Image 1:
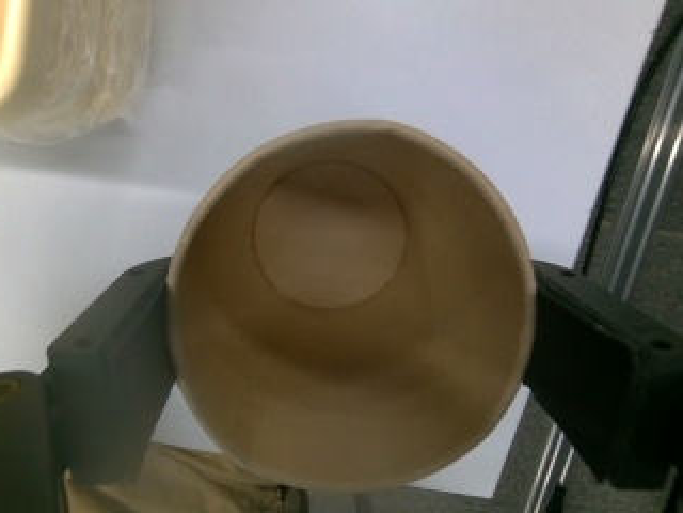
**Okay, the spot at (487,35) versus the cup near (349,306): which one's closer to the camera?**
Going with the cup near (349,306).

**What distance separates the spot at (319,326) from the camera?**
Somewhere near 15.1 cm.

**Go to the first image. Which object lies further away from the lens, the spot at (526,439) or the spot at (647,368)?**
The spot at (526,439) is further.

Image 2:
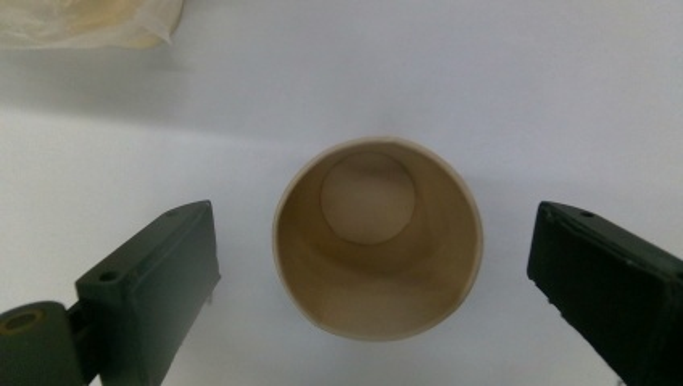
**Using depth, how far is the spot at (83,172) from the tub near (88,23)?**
Straight line: 11.2 cm.

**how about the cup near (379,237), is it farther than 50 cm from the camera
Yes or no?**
no

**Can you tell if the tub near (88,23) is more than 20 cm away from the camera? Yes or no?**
no

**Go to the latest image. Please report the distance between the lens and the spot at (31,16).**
Around 10.7 cm.

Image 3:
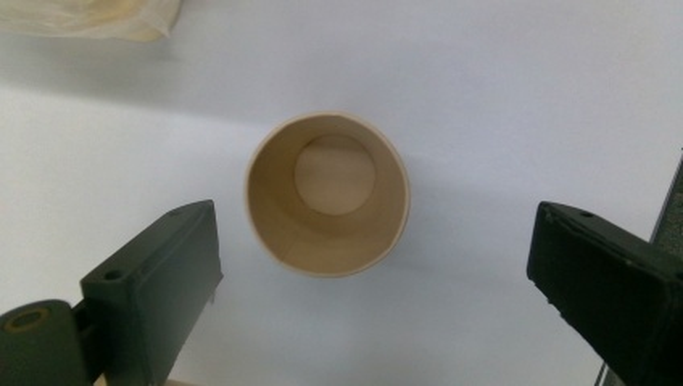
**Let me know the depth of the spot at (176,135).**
It's about 23.0 cm away.

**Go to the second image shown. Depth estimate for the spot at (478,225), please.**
Roughly 11.6 cm.

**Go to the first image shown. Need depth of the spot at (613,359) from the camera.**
I'd say 7.0 cm.

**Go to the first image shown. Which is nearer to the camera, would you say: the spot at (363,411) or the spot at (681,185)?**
Looks like the spot at (363,411).

